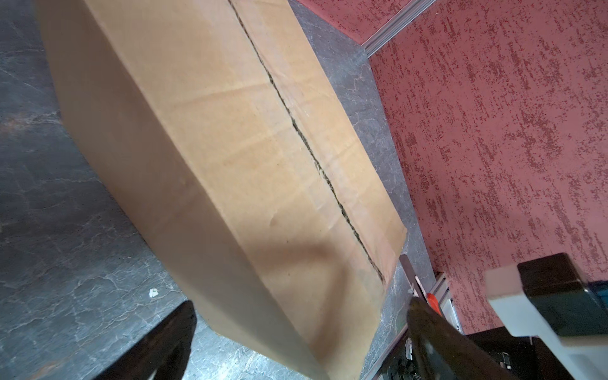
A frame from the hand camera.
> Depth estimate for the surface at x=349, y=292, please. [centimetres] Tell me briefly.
Approximately 12.0 centimetres.
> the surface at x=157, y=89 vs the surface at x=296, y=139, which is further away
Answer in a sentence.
That would be the surface at x=296, y=139.
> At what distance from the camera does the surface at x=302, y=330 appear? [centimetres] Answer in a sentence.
I'd say 9.4 centimetres.
